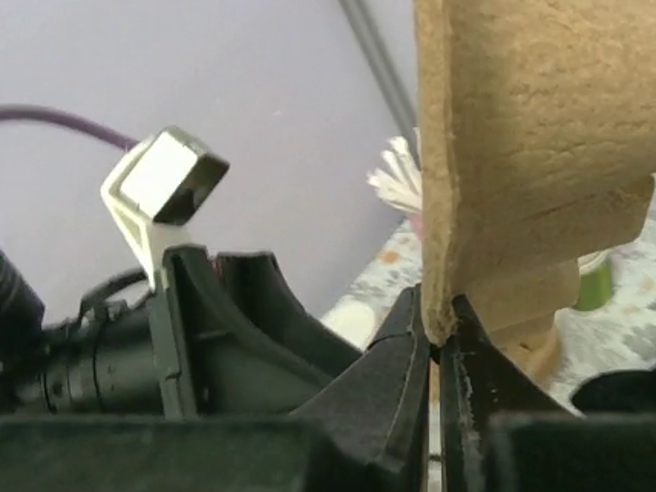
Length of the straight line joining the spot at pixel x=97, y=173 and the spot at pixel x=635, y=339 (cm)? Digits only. 65.5
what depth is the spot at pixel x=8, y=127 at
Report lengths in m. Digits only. 0.728
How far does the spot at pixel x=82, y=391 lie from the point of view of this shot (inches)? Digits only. 12.4
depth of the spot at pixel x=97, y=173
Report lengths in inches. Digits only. 31.4
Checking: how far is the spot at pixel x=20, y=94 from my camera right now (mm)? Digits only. 729
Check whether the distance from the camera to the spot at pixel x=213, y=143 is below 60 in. Yes.
